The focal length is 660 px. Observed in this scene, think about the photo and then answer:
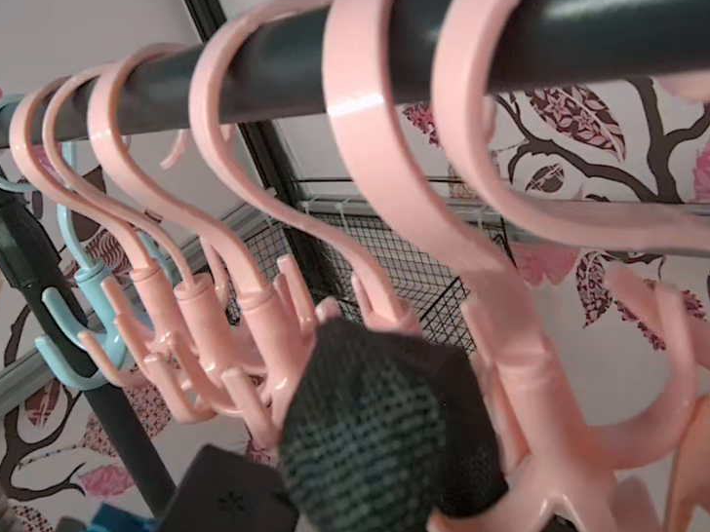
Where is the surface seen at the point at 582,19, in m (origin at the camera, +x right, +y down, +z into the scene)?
(0.026, -0.027, 0.072)

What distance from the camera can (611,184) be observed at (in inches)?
22.37

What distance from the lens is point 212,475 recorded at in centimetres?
14.1

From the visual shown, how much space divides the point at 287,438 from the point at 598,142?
0.53 metres

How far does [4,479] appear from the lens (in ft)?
2.42

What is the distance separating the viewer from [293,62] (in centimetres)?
11.6

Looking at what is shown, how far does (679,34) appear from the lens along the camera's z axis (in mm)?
66

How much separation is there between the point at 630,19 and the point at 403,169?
0.123ft

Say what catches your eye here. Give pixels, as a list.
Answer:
- pink hook (527, 504)
- black strap (365, 423)

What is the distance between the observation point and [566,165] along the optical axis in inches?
23.20

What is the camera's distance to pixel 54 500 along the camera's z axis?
30.50 inches

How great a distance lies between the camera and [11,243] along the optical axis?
16.32 inches

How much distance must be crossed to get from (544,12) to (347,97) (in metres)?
0.03

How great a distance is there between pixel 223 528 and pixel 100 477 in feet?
2.45

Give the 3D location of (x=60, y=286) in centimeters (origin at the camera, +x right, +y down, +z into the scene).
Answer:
(-18.9, 1.0, 43.5)
